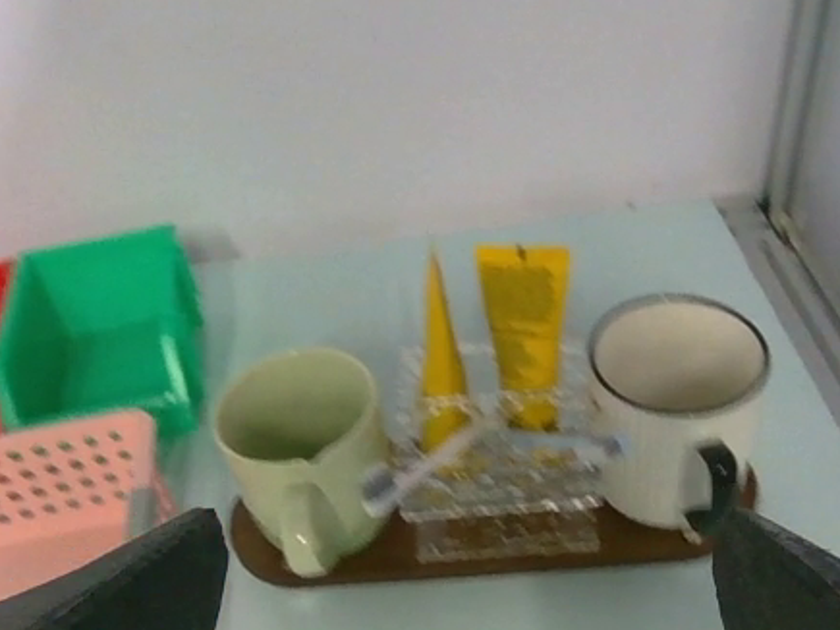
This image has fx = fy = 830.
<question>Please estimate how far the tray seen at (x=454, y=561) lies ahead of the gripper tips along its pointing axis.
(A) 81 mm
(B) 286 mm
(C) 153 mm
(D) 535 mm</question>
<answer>C</answer>
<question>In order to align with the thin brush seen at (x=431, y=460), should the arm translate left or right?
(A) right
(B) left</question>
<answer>B</answer>
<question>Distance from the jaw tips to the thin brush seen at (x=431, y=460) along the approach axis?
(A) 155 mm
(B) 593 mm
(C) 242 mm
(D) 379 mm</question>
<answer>A</answer>
